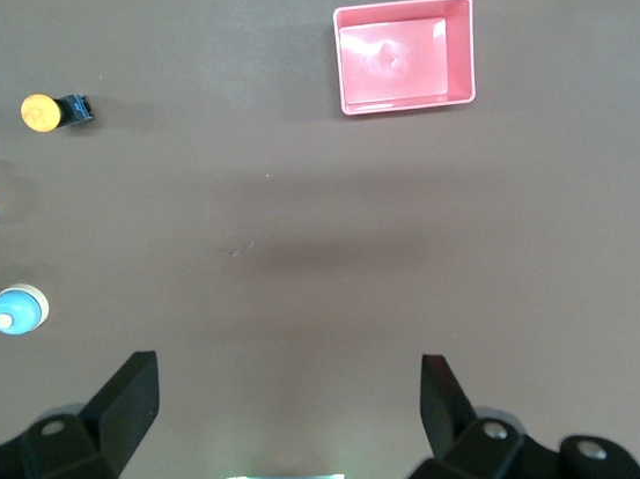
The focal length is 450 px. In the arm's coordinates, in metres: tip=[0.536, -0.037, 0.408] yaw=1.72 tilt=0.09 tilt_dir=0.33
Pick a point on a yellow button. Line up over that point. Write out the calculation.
Yellow button: pixel (44, 112)
Spot straight below the gripper: (306, 185)
Gap right in the image ~ -0.272 m
Gap up in the image ~ 0.094 m
Image right, in the arm's axes = (cos(yaw), sin(yaw)) = (cos(1.72), sin(1.72)) = (-0.149, 0.989)
Image up, in the arm's axes = (-sin(yaw), cos(yaw)) = (-0.989, -0.149)
Move = gap right * image right + gap up * image up = -0.272 * (-0.149, 0.989) + 0.094 * (-0.989, -0.149) = (-0.052, -0.283) m
Goal = tip + move = (0.536, -0.037) + (-0.052, -0.283) = (0.484, -0.320) m
Distance to move = sqrt((-0.052)**2 + (-0.283)**2) = 0.288 m
Lined up already (within 0.02 m)? 0.288 >= 0.02, so no
